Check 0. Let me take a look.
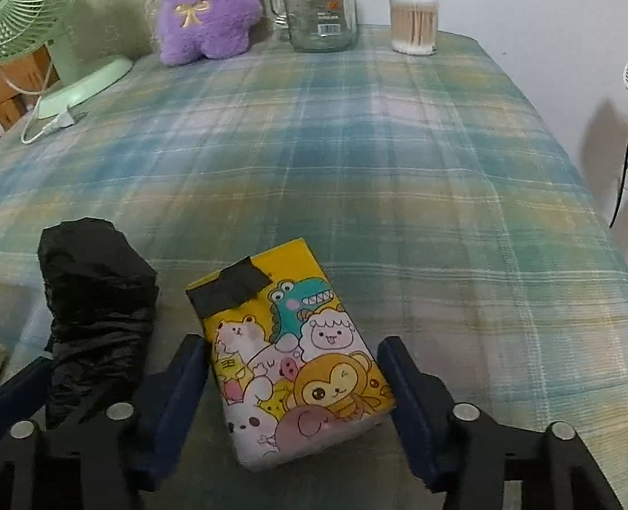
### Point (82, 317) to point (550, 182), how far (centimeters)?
27.0 cm.

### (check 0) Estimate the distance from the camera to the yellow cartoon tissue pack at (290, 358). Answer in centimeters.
10.4 cm.

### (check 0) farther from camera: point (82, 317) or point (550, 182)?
Point (550, 182).

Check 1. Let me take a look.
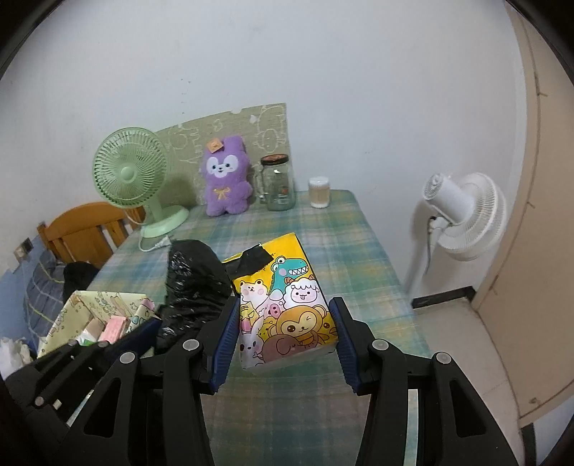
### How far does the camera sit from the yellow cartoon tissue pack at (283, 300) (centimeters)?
11.1 cm.

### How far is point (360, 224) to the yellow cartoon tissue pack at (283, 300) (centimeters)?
42.3 cm.

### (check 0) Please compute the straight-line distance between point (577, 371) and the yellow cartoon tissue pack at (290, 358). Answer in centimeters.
12.3 cm.

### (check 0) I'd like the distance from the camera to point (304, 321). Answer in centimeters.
11.2 cm.

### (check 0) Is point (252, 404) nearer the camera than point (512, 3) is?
Yes.

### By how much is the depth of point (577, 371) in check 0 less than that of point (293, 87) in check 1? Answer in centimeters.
38.1 cm.

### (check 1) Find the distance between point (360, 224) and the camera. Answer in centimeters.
48.8 cm.

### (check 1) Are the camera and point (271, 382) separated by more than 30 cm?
No.

